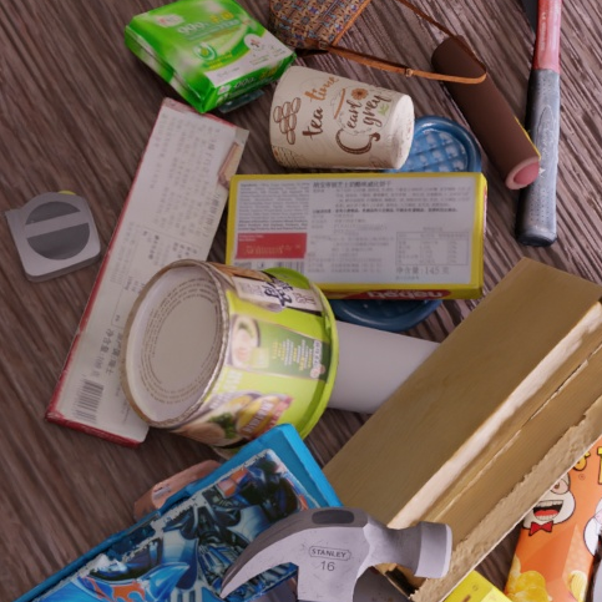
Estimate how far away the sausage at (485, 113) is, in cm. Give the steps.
Edges: (442, 40), (530, 185)
Real size: about 14.5 cm
Size in pixels = sqrt((530 - 442)^2 + (185 - 40)^2) = 170 px
Focal length: about 1140 px
Distance from the camera = focal length * real size / size in pixels = 1140 * 14.5 / 170 = 97.2 cm
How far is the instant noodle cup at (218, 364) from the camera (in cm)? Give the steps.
Edges: (122, 353), (338, 353)
Real size: about 15.2 cm
Size in pixels = 338 - 122 = 216 px
Distance from the camera = focal length * real size / size in pixels = 1140 * 15.2 / 216 = 80.2 cm
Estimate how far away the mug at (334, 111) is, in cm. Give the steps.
Edges: (269, 117), (415, 117)
Real size: about 12.0 cm
Size in pixels = 415 - 269 = 146 px
Distance from the camera = focal length * real size / size in pixels = 1140 * 12.0 / 146 = 93.7 cm
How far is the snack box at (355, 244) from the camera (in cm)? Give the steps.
Edges: (227, 236), (484, 236)
Real size: about 19.9 cm
Size in pixels = 484 - 227 = 257 px
Distance from the camera = focal length * real size / size in pixels = 1140 * 19.9 / 257 = 88.3 cm
